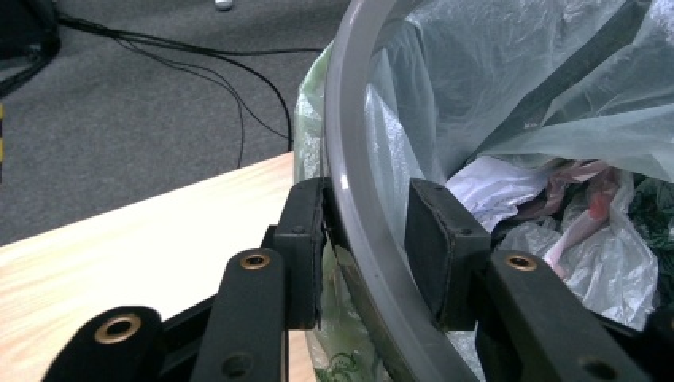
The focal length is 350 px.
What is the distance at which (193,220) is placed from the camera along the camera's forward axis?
1.208ft

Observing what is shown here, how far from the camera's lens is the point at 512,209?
0.833 ft

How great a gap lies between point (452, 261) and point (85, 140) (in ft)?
4.427

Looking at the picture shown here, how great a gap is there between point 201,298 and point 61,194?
0.990 metres

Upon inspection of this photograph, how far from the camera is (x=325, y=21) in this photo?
4.676 ft

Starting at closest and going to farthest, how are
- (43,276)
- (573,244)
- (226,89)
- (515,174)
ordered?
(573,244), (515,174), (43,276), (226,89)

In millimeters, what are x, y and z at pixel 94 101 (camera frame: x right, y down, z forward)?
(-831, -309, 1181)

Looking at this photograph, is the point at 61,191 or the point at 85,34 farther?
the point at 85,34

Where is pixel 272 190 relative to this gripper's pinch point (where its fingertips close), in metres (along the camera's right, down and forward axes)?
(-0.081, -0.007, 0.278)

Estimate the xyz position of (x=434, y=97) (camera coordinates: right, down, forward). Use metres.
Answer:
(0.053, -0.049, 0.182)

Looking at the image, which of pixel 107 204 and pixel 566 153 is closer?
pixel 566 153

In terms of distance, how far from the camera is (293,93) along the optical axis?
1.254 meters

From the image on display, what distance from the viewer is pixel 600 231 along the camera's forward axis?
0.632 ft

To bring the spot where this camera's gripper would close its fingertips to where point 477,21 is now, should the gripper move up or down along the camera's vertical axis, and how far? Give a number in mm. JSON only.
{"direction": "up", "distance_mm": 86}

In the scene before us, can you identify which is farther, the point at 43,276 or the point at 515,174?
the point at 43,276

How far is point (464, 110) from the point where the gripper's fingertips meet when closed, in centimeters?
12.1

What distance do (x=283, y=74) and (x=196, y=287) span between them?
42.91 inches

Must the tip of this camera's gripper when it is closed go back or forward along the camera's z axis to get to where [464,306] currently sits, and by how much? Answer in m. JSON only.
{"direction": "back", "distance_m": 0.038}

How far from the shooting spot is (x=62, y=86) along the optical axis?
1197 mm

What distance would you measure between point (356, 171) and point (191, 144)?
3.813 feet

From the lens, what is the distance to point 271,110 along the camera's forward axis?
121.2 cm

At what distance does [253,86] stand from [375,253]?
1276mm

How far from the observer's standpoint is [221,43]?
1.334 metres

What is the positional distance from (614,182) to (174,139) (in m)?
1.179

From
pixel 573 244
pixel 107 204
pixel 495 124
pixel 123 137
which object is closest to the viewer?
pixel 573 244

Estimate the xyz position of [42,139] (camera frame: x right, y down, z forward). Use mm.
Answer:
(-947, -166, 1104)

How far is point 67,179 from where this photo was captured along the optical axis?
1054mm
